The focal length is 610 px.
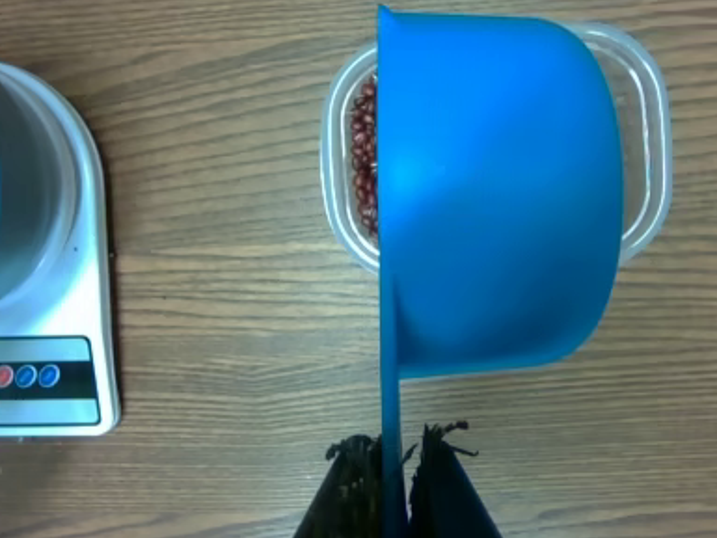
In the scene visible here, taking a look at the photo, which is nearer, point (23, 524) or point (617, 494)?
point (617, 494)

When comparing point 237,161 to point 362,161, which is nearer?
point 362,161

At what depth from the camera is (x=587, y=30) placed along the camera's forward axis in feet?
0.859

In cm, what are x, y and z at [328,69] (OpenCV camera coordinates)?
(-1.7, -11.7, 35.3)

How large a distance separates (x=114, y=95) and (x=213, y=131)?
65mm

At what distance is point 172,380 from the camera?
38.2 centimetres

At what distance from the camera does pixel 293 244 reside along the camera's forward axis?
1.193 feet

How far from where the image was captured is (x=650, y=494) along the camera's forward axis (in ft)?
1.119

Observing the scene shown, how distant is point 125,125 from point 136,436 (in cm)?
19.0

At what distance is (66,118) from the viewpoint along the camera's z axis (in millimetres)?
357

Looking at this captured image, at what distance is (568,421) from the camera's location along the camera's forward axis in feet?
1.135

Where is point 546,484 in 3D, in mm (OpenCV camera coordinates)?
(111, 127, 350)

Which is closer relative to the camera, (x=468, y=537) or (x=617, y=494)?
(x=468, y=537)

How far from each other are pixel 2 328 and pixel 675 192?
397mm

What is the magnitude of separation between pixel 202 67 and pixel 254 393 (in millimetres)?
197

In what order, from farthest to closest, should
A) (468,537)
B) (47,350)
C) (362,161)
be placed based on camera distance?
(47,350) > (362,161) > (468,537)

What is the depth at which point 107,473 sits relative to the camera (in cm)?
39.2

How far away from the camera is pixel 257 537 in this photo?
1.247ft

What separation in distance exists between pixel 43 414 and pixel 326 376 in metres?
0.170

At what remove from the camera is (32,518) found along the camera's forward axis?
40.2 cm

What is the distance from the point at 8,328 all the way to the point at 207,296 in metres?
0.115

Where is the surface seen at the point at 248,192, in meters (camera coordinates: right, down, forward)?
(-0.064, -0.046, 0.366)

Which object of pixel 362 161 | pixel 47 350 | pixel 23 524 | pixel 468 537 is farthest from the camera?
pixel 23 524
